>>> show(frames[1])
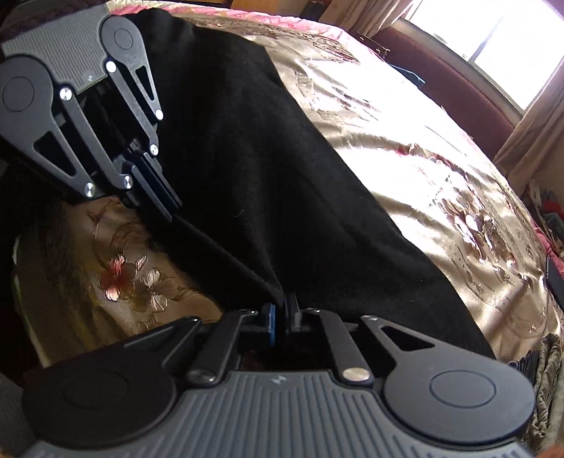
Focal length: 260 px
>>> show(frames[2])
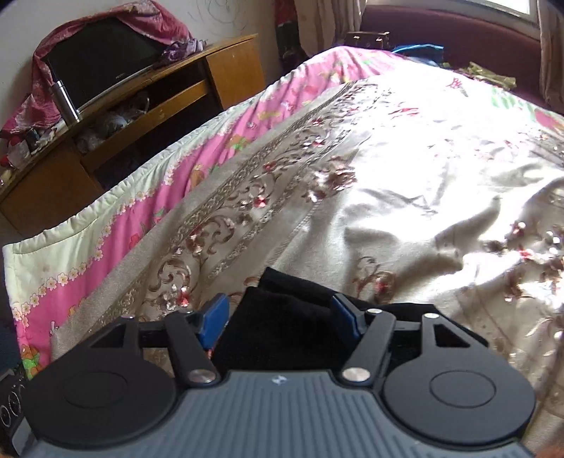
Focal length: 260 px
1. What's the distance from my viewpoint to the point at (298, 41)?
Around 167.0cm.
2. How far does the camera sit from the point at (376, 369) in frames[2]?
Around 5.7cm.
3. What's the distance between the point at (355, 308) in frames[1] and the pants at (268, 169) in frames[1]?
Around 11.3cm.
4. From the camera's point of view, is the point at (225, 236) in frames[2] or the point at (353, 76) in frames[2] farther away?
The point at (353, 76) in frames[2].
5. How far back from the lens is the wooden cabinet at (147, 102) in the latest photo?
Around 86.2cm.
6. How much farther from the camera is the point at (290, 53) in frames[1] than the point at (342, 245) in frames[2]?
13.4cm.
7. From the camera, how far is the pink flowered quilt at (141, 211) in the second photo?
Around 43.6cm.
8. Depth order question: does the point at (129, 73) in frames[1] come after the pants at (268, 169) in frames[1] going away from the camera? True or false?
False.
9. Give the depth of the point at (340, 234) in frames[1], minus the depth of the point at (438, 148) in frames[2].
-21.7cm.
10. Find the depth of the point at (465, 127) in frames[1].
Around 152.8cm.
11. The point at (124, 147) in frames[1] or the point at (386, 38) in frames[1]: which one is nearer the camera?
The point at (124, 147) in frames[1].
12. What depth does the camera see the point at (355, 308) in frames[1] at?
Around 15.1cm.
